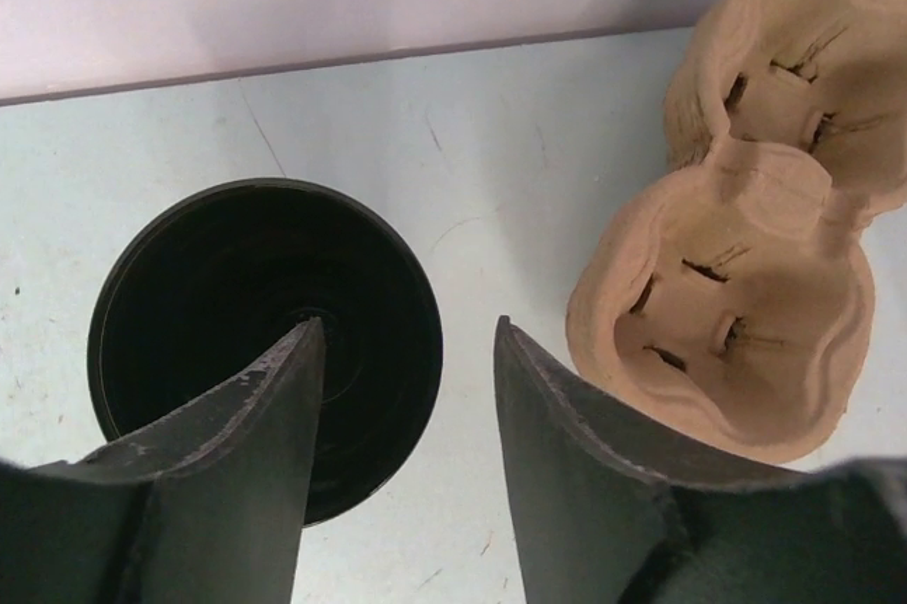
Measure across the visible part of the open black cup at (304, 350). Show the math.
Real size: about 9.0 cm
Edges: (113, 269), (433, 405)
Size in the image = sqrt((433 - 113)^2 + (405 - 269)^2) = 348 px
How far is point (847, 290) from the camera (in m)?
0.240
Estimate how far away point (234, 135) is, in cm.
30.8
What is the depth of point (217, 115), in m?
0.308
